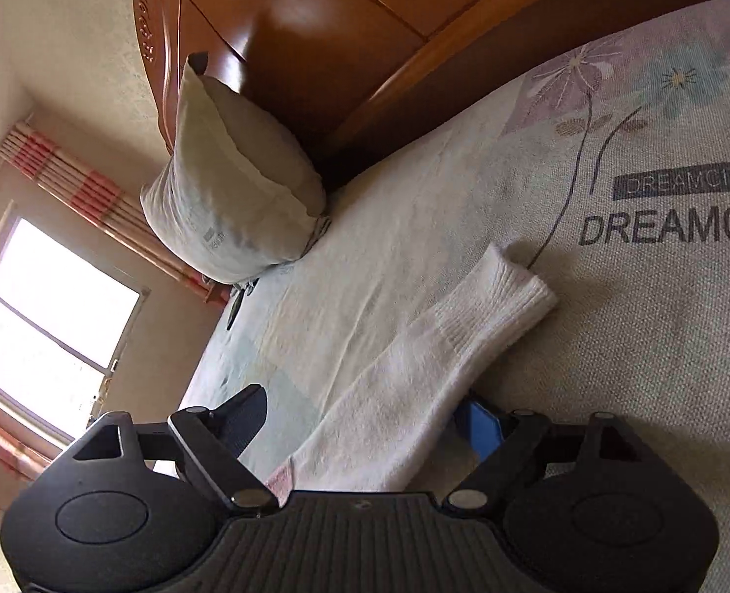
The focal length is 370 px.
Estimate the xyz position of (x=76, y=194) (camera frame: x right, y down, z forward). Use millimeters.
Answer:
(-1847, -671, 1749)

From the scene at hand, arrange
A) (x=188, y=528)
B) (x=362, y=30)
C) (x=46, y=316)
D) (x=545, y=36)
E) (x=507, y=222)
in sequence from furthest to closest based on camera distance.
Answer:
1. (x=46, y=316)
2. (x=362, y=30)
3. (x=545, y=36)
4. (x=507, y=222)
5. (x=188, y=528)

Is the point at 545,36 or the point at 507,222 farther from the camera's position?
the point at 545,36

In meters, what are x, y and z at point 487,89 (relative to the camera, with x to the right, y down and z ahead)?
(0.114, -0.194, 0.291)

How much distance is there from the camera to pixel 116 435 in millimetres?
68

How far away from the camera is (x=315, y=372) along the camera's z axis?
302 millimetres

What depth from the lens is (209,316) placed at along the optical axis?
2274mm

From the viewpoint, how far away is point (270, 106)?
1.732 ft

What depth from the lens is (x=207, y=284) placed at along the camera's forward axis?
2.17 meters

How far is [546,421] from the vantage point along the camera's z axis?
0.266 ft

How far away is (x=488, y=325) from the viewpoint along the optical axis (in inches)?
5.03

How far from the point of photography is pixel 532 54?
0.745 ft

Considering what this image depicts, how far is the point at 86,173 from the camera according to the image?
5.850 feet

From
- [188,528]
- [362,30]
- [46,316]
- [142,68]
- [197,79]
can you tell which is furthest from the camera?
[46,316]

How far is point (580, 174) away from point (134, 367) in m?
2.59

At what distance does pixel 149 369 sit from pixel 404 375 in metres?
2.48

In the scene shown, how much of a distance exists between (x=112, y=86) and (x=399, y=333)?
1.67 meters

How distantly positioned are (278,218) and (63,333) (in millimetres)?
2466

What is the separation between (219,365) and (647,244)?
0.79m

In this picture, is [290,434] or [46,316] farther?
[46,316]

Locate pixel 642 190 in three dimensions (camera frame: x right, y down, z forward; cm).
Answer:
(10.7, -4.2, 10.8)

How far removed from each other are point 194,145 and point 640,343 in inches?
22.10
